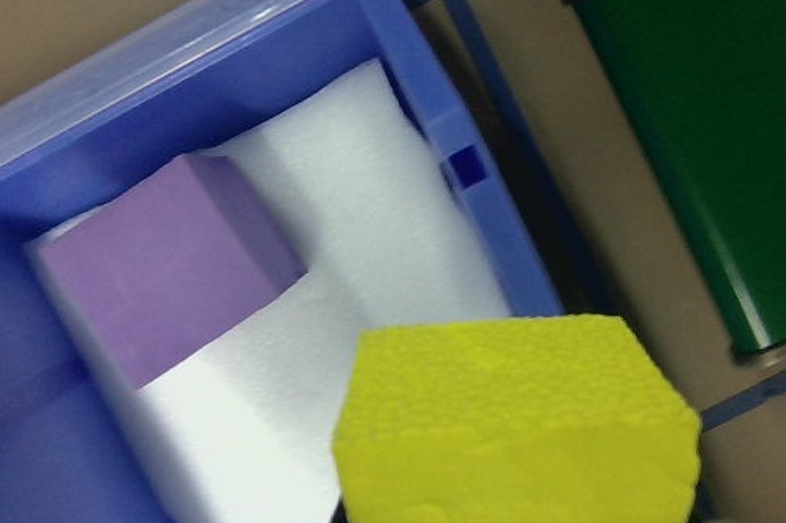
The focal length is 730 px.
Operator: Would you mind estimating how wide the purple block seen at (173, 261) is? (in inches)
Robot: 3.0 in.
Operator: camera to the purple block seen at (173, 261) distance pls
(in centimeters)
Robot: 24.8 cm.
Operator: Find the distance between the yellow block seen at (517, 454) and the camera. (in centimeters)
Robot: 11.7 cm.
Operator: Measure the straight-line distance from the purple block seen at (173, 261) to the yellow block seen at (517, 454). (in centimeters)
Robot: 16.9 cm.
